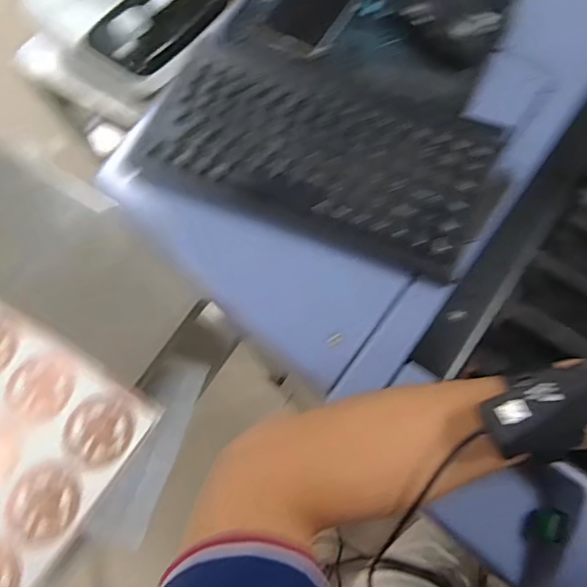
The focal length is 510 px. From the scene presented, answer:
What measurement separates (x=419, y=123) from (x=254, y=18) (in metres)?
0.217

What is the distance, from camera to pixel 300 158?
0.427m

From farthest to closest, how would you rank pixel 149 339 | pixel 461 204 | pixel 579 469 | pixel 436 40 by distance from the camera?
1. pixel 149 339
2. pixel 436 40
3. pixel 461 204
4. pixel 579 469

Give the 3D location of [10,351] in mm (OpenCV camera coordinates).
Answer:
(-385, 79, 747)

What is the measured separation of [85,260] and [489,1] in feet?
2.216

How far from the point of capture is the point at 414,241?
0.391 m

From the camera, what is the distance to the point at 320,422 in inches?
13.69

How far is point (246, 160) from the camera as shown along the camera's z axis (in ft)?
1.425

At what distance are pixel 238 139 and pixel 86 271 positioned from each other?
50.1cm

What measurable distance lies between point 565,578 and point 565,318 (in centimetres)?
19.5

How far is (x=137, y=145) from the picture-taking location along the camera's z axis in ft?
1.499

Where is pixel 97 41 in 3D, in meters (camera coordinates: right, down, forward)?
(-0.314, -0.411, 0.865)

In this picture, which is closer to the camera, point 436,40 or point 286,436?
point 286,436

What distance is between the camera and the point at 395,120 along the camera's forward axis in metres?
0.421

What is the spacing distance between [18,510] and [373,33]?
0.687 m

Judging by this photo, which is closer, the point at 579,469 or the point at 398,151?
the point at 579,469

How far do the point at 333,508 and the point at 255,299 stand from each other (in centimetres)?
16.3

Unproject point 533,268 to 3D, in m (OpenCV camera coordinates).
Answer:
(0.193, -0.020, 0.389)

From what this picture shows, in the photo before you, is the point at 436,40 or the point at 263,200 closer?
the point at 263,200

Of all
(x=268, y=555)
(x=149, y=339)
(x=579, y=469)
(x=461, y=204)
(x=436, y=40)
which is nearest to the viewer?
(x=268, y=555)

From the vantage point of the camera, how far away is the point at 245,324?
0.391 m

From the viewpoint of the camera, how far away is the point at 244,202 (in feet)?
1.386

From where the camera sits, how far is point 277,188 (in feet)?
1.391
